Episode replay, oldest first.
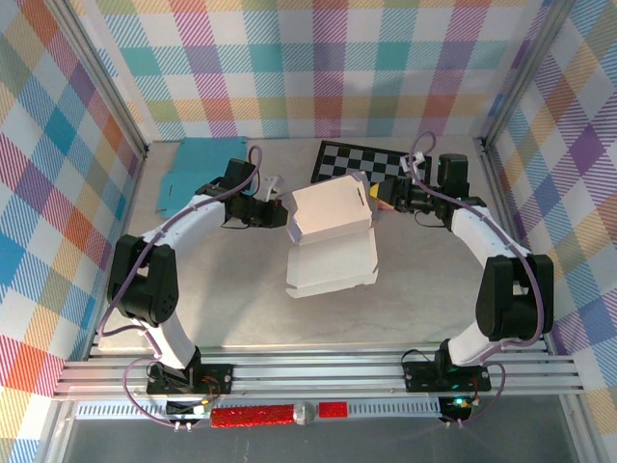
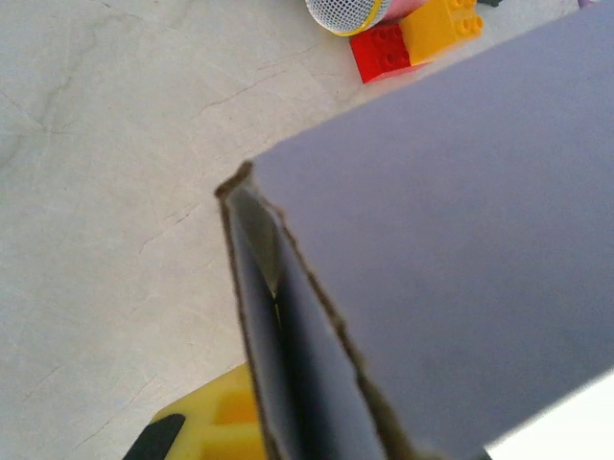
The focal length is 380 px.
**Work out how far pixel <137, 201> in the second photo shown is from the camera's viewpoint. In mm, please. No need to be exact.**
185

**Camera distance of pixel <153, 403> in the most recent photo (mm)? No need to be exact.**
184

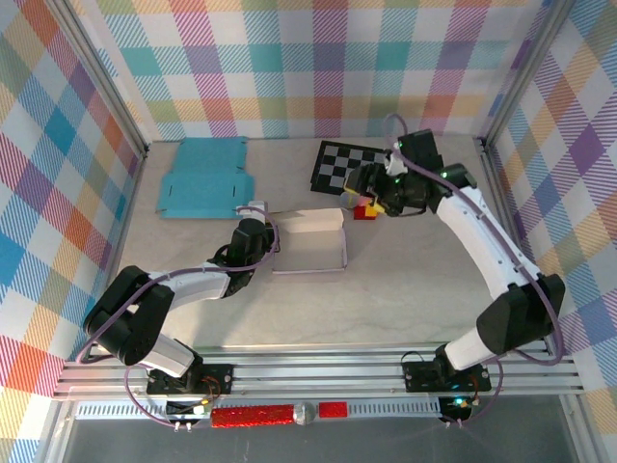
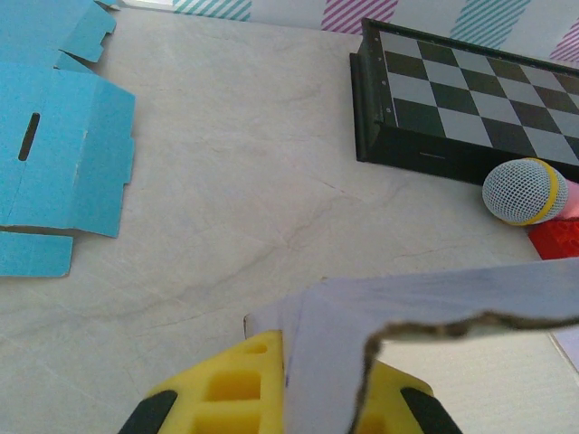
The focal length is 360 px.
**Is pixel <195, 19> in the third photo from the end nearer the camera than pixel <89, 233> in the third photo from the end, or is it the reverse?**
pixel <89, 233> in the third photo from the end

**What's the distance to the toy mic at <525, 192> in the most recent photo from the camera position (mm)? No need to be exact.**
254

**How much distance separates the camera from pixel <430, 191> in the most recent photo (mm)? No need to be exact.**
295

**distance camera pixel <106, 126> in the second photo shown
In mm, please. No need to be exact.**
179

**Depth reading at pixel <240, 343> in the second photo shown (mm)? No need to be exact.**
210

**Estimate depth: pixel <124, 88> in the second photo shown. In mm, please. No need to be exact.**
184

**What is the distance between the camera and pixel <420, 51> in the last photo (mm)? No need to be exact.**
357

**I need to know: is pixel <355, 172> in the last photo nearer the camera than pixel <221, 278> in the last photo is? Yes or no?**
No

